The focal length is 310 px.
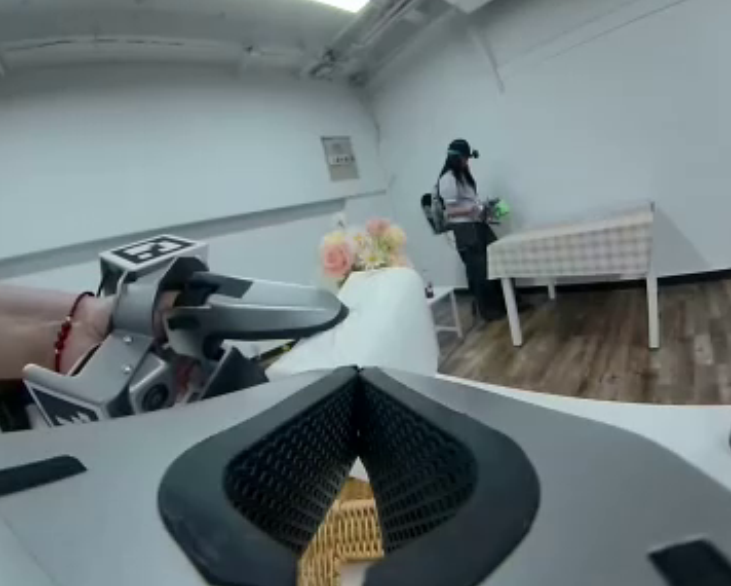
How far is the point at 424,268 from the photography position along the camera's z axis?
146.84 inches

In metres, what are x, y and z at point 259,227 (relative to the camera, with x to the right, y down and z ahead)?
(-1.005, -0.594, 2.808)

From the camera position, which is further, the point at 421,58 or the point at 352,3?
the point at 421,58

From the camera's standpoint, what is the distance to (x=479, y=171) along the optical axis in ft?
9.261

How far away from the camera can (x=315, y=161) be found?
3.082 metres

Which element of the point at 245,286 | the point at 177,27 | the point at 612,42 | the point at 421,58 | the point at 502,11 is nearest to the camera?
the point at 245,286

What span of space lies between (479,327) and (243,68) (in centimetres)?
323.8

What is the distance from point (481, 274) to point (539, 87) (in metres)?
1.723

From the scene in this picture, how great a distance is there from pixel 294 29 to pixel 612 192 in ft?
11.012

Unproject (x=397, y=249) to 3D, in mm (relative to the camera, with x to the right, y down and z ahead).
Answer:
(47, -62, 456)

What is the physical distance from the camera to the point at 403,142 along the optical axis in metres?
3.340

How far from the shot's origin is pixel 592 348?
171.5cm

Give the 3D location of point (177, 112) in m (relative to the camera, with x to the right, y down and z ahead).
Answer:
(-1.704, -1.525, 2.187)

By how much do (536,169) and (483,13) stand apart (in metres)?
1.632

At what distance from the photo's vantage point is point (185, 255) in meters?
0.191

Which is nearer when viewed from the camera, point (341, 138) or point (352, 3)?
point (352, 3)

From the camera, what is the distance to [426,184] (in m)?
3.321

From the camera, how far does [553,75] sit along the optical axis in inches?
77.47

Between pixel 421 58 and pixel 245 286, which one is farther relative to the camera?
pixel 421 58

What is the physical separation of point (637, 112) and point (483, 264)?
5.718 feet

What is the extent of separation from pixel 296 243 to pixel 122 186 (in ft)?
5.494

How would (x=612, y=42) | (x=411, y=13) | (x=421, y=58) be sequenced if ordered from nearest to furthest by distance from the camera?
(x=612, y=42), (x=411, y=13), (x=421, y=58)

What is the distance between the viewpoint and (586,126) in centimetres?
197.7
